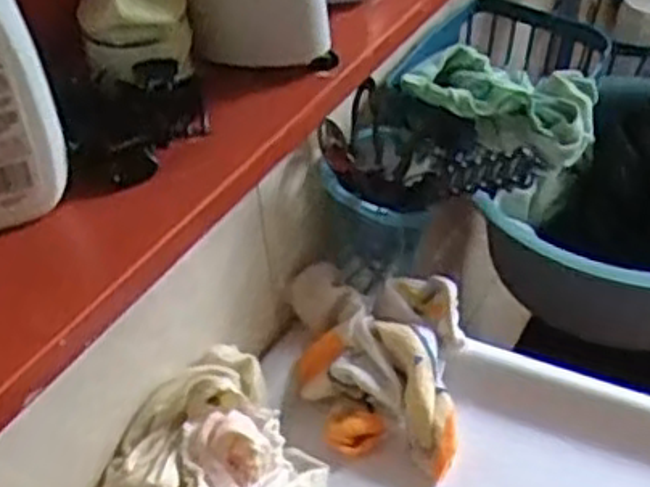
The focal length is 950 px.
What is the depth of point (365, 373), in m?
0.565
